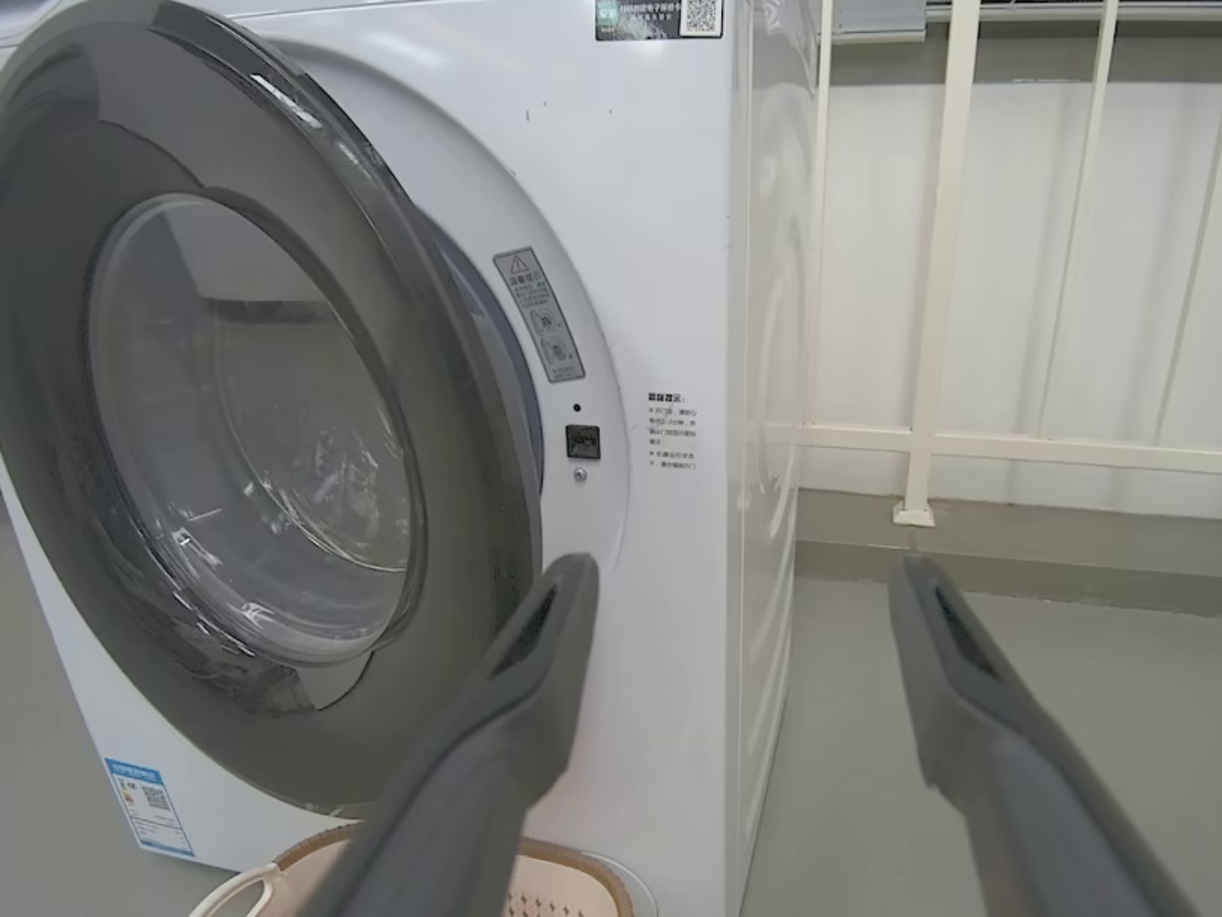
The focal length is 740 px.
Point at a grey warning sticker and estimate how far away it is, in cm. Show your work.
Position in the image: (517, 263)
Edges: (511, 251), (571, 379)
Apparent span = sqrt((571 - 511)^2 + (379 - 251)^2) = 141 px
Actual span: about 8.4 cm
Distance = focal length * actual span / apparent span = 740 * 8.4 / 141 = 44.1 cm
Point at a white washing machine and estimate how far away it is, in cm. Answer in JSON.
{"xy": [290, 90], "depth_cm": 35.7}
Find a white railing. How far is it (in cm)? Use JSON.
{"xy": [1012, 447], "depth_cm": 134.8}
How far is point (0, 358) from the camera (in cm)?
49.9
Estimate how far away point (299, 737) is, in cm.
56.2
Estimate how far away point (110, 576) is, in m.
0.558
